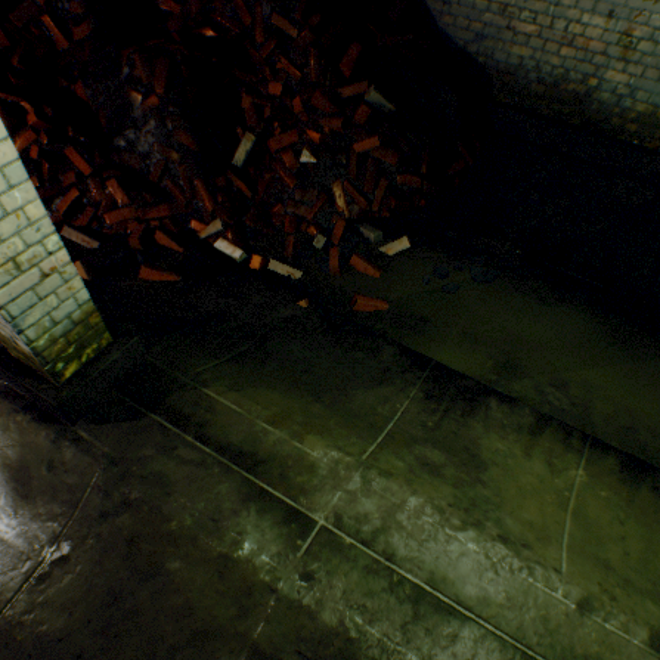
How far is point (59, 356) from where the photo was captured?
108 inches

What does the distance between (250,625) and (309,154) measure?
4068 mm

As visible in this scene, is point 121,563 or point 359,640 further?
point 121,563

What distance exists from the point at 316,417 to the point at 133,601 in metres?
1.46

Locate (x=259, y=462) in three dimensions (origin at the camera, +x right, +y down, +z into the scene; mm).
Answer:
(-417, 798, 2753)

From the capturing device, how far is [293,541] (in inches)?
96.6

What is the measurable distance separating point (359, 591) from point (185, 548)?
962 millimetres

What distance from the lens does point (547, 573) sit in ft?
7.74

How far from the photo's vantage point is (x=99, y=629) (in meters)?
2.41

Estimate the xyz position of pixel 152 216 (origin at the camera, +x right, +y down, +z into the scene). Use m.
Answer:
(-1.68, -1.06, 4.71)

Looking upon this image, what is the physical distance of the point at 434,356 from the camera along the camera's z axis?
154 inches

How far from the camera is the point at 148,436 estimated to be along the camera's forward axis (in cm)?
286

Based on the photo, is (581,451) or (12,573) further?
(581,451)

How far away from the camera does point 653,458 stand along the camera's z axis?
3.34 m

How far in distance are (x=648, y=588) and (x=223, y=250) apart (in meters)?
4.18

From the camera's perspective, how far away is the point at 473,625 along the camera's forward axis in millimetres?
2193

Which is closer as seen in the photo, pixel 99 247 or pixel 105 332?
pixel 105 332

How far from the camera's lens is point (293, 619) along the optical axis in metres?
2.24

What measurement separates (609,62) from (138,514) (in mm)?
5453

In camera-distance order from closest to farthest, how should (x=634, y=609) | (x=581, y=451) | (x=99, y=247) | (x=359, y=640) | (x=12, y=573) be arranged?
(x=359, y=640), (x=634, y=609), (x=12, y=573), (x=581, y=451), (x=99, y=247)

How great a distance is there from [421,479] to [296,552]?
879 millimetres

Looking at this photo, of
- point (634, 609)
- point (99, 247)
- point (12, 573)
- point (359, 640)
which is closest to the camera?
point (359, 640)

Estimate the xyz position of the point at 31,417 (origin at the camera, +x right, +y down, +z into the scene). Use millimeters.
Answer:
(-1828, 549, 2928)
